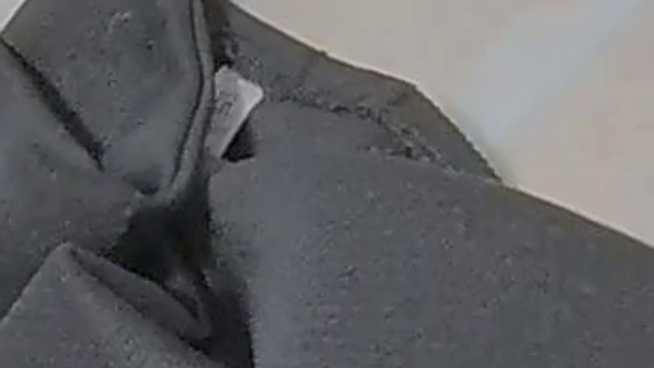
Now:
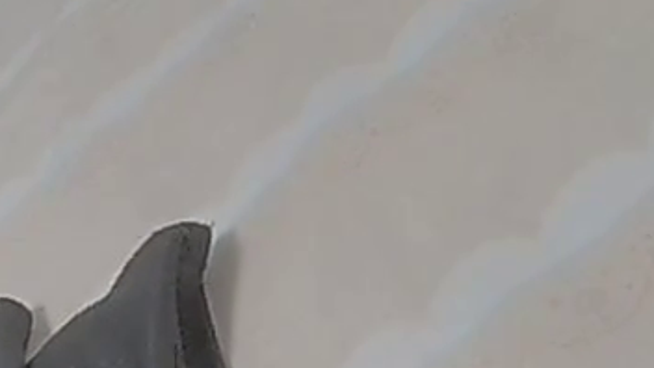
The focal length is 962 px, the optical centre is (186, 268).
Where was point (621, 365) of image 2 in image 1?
out of view
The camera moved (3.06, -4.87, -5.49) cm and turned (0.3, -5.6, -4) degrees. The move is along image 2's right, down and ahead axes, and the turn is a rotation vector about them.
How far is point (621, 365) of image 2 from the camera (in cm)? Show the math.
Same point in image 1: out of view, so can't triangulate
Depth ≈ 16.1 cm
